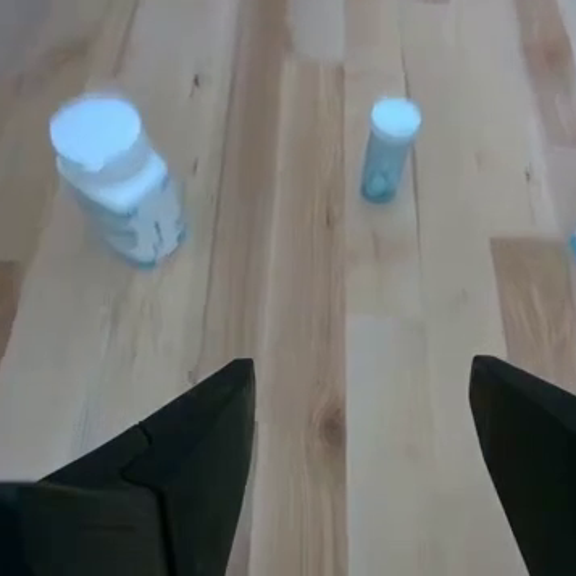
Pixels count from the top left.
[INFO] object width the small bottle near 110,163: 0.042 m.
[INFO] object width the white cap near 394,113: 0.025 m.
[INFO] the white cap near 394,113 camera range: 0.272 m.
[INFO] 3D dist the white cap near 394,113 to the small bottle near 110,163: 0.143 m.
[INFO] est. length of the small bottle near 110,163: 0.089 m.
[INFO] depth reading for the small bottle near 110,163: 0.223 m.
